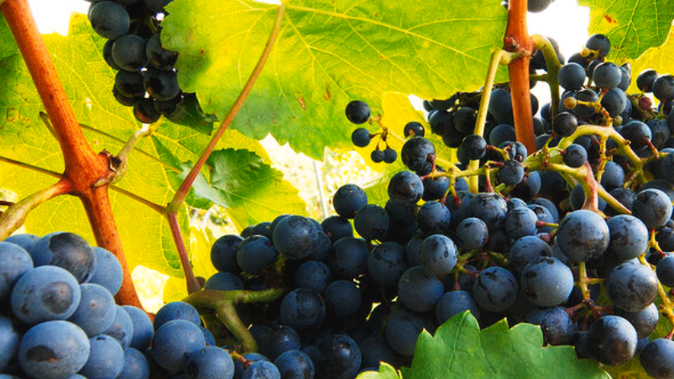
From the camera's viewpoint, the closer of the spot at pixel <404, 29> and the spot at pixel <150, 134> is the spot at pixel <404, 29>.
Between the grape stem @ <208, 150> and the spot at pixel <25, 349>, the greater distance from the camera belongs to the grape stem @ <208, 150>.
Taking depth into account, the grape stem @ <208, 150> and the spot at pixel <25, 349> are 10.8 centimetres apart.
